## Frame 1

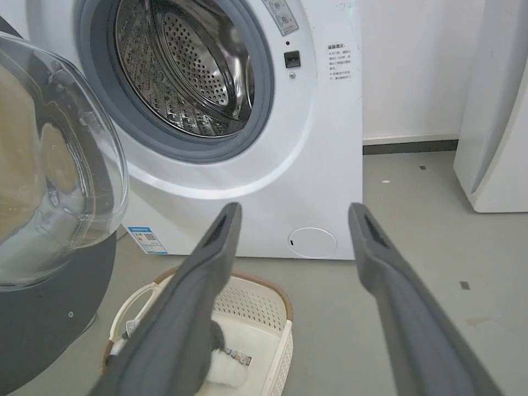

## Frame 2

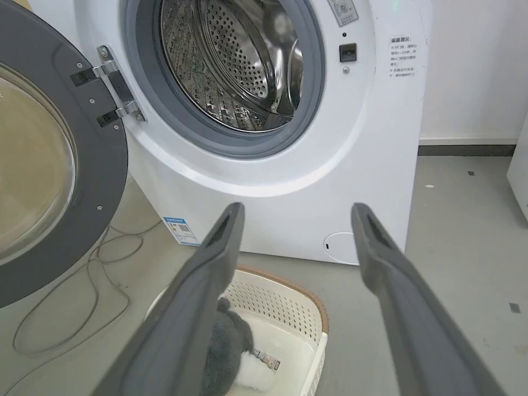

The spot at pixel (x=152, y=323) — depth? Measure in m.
Around 0.067 m.
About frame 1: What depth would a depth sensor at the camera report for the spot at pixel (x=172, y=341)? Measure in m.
Around 0.064 m.
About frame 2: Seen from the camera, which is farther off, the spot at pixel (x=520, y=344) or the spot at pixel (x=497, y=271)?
The spot at pixel (x=497, y=271).
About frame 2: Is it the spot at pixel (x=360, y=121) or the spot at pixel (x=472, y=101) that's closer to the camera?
The spot at pixel (x=360, y=121).
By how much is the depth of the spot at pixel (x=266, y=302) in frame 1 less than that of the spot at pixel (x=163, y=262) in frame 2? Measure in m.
0.304 m.
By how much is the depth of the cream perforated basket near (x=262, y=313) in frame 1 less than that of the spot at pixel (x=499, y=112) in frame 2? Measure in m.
0.156 m.
